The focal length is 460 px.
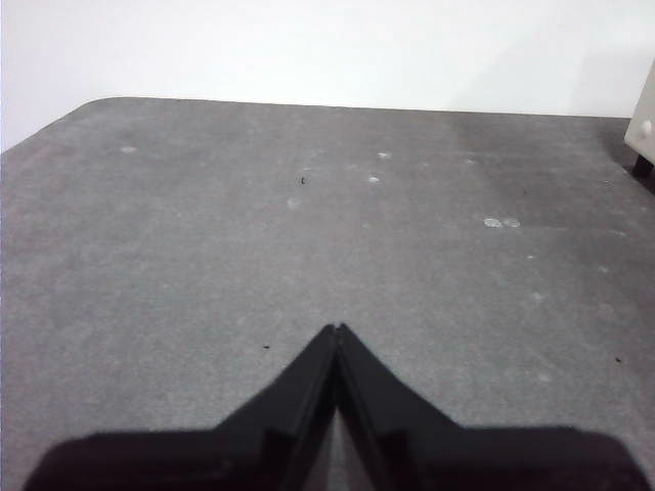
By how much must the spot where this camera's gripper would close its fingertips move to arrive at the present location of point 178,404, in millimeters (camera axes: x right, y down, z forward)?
(-84, 55, 125)

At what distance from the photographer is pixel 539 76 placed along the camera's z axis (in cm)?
67.9

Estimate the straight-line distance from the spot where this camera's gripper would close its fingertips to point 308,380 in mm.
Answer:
28

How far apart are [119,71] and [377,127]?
0.387 m

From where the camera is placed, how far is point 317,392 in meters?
0.092

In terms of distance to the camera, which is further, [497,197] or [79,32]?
[79,32]

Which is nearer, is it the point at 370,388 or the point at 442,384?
the point at 370,388

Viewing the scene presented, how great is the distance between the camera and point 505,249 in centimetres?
38.8

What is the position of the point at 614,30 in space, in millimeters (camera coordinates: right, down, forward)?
(386, -299, 644)

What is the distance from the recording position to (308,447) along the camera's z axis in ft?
0.276

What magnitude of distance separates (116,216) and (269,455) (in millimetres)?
398

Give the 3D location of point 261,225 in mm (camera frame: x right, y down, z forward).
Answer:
(-65, -18, 406)

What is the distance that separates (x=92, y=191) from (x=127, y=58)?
32.2 cm

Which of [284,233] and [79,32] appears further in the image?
[79,32]

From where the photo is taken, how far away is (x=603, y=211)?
1.480 ft

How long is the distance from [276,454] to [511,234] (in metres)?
0.383

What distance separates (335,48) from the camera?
2.172 feet

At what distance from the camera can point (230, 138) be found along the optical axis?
0.578 metres

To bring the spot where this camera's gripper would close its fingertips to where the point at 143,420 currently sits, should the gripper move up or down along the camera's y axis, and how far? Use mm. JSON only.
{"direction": "down", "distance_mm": 60}

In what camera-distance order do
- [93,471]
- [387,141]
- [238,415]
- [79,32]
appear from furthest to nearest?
[79,32], [387,141], [238,415], [93,471]

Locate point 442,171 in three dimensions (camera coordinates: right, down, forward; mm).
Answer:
(119, -83, 516)

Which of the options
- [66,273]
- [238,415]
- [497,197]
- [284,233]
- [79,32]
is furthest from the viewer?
[79,32]

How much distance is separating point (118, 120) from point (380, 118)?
0.355 metres

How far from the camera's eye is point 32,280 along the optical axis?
1.086 ft

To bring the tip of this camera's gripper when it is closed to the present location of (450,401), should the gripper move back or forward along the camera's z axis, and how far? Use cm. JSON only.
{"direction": "forward", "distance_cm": 13.3}

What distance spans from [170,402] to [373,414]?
199mm

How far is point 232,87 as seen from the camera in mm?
692
